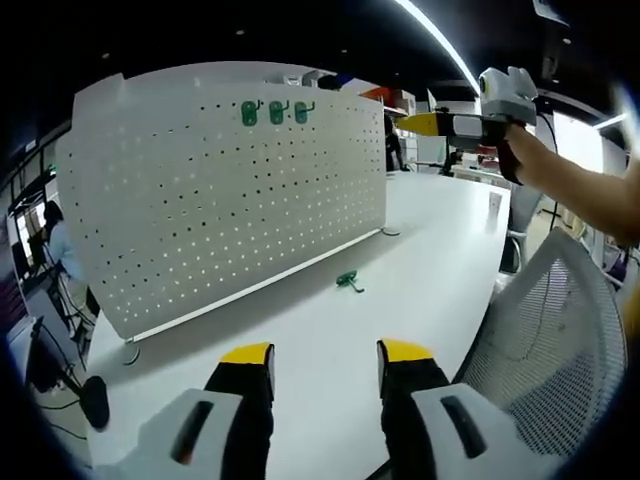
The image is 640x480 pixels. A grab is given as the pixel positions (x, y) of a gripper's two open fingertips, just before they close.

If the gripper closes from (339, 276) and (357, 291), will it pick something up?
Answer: Yes

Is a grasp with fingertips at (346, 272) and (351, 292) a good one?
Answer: Yes

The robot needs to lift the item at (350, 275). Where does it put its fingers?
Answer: [[334, 277], [364, 286]]

